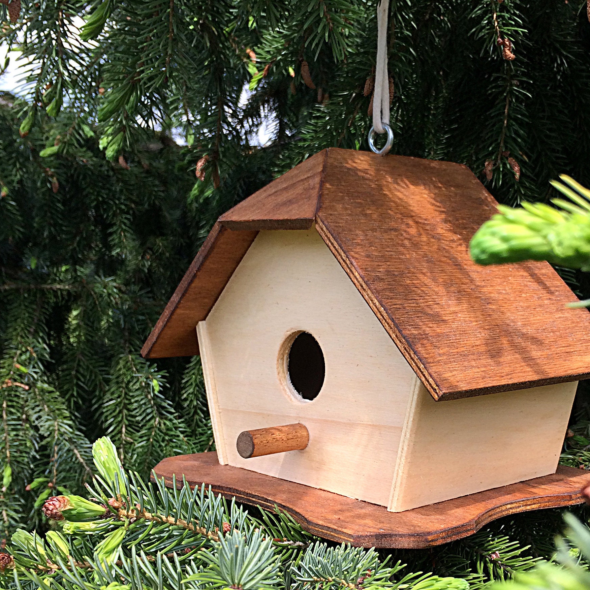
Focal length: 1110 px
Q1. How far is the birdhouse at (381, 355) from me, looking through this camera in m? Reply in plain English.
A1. It's about 0.492 meters away.

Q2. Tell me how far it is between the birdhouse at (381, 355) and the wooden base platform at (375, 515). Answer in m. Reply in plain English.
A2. The distance is about 0.070 meters.

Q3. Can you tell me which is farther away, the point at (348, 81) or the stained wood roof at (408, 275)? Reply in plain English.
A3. The point at (348, 81) is further.

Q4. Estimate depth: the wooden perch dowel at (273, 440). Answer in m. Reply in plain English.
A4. I'd estimate 0.511 meters.

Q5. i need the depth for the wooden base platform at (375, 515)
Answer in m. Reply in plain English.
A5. Roughly 0.478 meters from the viewpoint.

